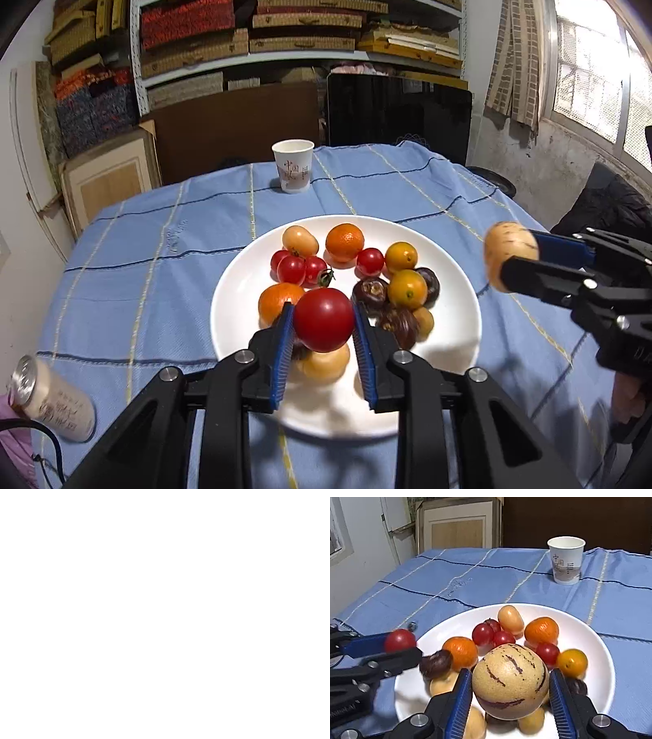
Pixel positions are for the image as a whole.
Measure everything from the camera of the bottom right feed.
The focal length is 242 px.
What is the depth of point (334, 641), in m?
0.160
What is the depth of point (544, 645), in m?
0.294
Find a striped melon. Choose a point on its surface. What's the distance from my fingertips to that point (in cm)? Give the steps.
Where the fingertips would meet: pixel (513, 680), depth ≈ 12.9 cm
Striped melon: pixel (509, 680), depth ≈ 10.9 cm
Forward = object depth − fingertip depth = 10.9 − 12.9 = -2.0 cm
Right of the fingertips ≈ -0.2 cm
Down from the fingertips ≈ -0.6 cm
Total distance = √(forward² + right² + down²) = √((-2.0)² + (-0.2)² + (-0.6)²) = 2.1 cm
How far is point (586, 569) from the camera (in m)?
0.516
